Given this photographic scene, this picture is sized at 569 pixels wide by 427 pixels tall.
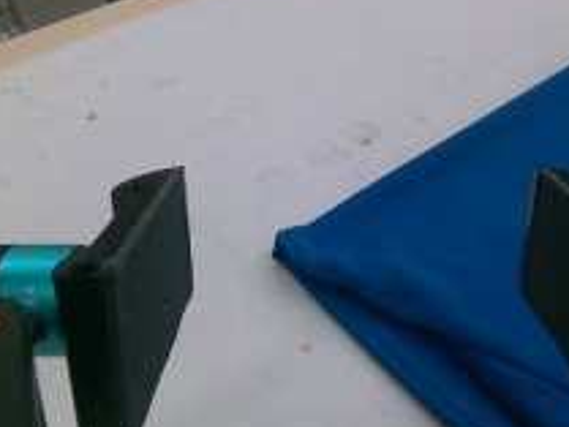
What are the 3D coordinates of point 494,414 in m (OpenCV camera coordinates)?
(0.064, 0.062, 0.179)

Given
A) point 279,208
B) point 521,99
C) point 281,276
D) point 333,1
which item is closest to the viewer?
point 281,276

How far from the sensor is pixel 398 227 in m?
0.238

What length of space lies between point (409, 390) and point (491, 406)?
1.01 inches

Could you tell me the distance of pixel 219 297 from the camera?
8.94 inches

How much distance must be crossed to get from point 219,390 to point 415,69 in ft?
0.697

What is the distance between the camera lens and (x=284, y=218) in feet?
0.831

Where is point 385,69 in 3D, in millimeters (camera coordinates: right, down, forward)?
(57, -81, 330)

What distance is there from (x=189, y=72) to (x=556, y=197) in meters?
0.281

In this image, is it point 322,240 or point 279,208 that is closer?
point 322,240

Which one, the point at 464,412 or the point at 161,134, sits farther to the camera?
the point at 161,134

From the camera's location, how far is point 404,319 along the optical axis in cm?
20.5

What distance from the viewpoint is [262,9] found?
0.399 metres

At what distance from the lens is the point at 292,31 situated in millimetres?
372

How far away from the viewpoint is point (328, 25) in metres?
0.374

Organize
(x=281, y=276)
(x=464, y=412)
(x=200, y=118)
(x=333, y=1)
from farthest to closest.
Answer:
(x=333, y=1) → (x=200, y=118) → (x=281, y=276) → (x=464, y=412)

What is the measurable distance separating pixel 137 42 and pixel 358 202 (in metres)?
0.212

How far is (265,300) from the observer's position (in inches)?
8.82

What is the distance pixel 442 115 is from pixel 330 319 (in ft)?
0.438

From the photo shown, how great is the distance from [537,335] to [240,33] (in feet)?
0.868

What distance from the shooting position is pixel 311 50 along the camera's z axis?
35.3 cm

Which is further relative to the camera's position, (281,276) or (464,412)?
(281,276)

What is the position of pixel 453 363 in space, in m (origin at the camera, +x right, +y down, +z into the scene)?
(0.056, 0.049, 0.194)
